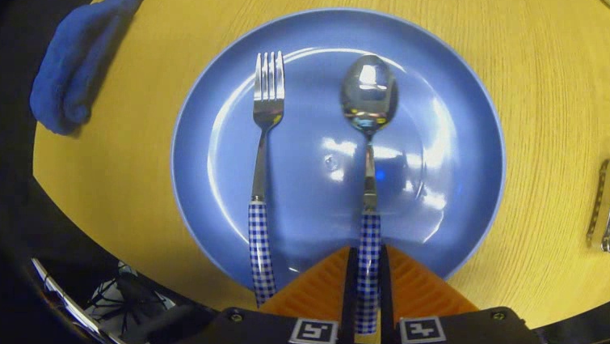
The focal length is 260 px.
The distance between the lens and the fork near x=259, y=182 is 167mm.
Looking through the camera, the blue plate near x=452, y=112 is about 152mm away.
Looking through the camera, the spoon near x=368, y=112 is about 161mm away.
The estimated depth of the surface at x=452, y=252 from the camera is 142mm.
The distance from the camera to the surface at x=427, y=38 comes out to 134mm.
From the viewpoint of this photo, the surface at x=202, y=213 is 173mm away.
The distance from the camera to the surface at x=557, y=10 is 125mm.
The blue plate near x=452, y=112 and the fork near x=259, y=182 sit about 137mm from each other.
